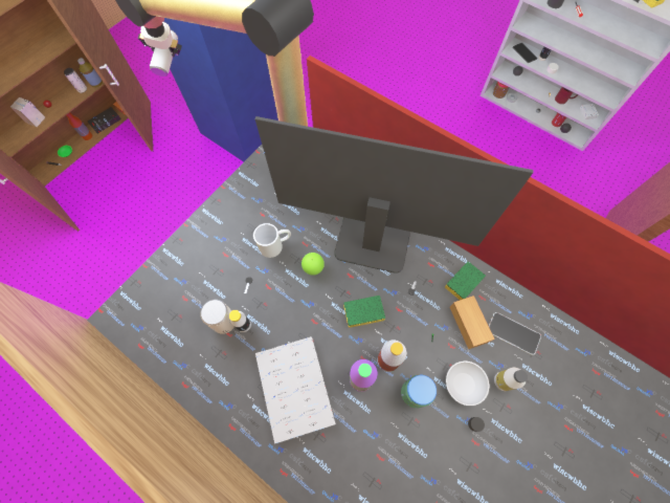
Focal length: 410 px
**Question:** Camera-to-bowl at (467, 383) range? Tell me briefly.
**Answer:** 1.141 m from the camera.

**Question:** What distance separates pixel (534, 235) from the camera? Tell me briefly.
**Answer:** It's about 1.382 m away.

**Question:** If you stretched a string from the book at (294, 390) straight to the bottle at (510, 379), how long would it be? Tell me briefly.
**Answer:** About 0.562 m, straight-line.

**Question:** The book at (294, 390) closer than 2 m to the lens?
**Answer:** Yep.

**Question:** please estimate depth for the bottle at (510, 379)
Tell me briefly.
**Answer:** 1.054 m, roughly.

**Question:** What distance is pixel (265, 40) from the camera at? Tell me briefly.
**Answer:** Roughly 0.796 m.

